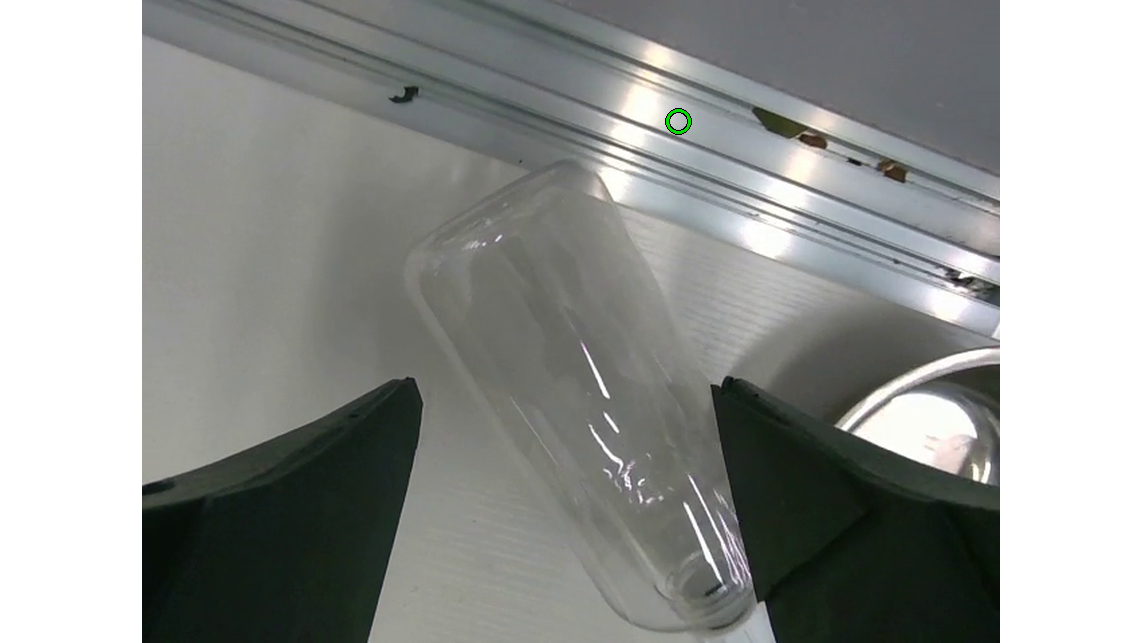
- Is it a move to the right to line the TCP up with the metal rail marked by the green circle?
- yep
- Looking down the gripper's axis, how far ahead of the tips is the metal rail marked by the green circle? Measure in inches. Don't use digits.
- four inches
